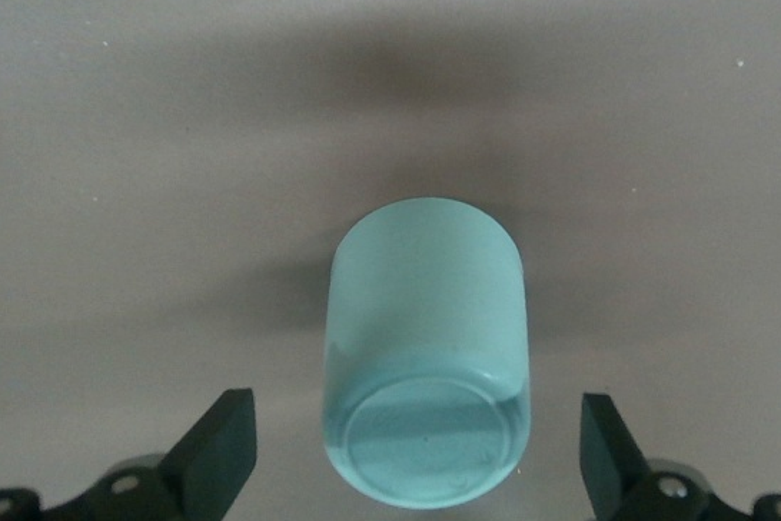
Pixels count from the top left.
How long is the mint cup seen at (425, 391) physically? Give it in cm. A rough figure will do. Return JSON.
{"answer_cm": 10}
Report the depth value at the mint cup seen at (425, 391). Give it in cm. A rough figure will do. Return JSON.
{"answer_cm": 14}
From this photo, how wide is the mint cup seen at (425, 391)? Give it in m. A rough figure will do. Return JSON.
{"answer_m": 0.06}
